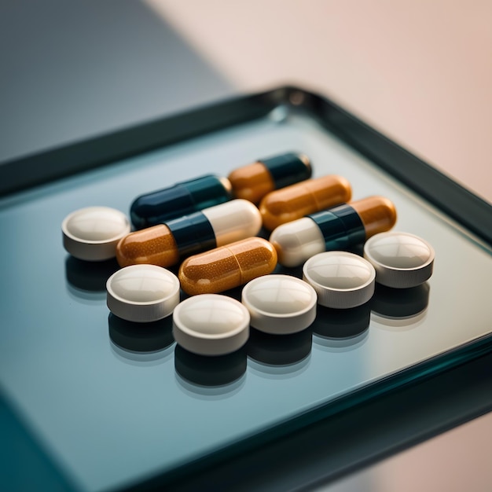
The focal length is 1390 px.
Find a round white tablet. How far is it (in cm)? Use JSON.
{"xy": [211, 324], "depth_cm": 18.2}
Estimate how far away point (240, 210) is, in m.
0.203
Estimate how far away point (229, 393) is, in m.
0.180
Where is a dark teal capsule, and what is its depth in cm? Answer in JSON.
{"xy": [179, 200], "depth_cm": 20.6}
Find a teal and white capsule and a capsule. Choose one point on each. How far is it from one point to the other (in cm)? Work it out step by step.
Teal and white capsule: pixel (332, 229), depth: about 20.0 cm
Capsule: pixel (190, 234), depth: about 19.8 cm
Difference in the image plane: about 2.0 cm
Depth difference = 20.0 - 19.8 = 0.2 cm
Total distance = sqrt(difference in the image plane^2 + depth difference^2) = sqrt(2.0^2 + 0.2^2) = 2.0 cm
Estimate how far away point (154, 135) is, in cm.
23.1
